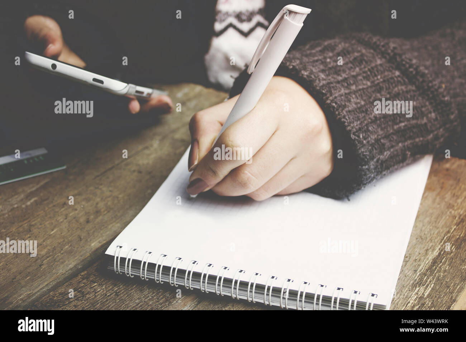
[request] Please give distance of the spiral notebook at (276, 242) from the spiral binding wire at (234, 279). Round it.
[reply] roughly 4 cm
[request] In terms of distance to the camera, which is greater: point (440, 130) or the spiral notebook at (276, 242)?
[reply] point (440, 130)
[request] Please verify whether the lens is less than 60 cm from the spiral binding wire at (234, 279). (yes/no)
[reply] yes
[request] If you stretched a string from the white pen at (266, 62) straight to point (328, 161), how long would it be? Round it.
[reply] roughly 10 cm
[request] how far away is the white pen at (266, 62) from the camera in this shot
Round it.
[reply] roughly 28 cm
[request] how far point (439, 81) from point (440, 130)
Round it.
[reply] roughly 4 cm
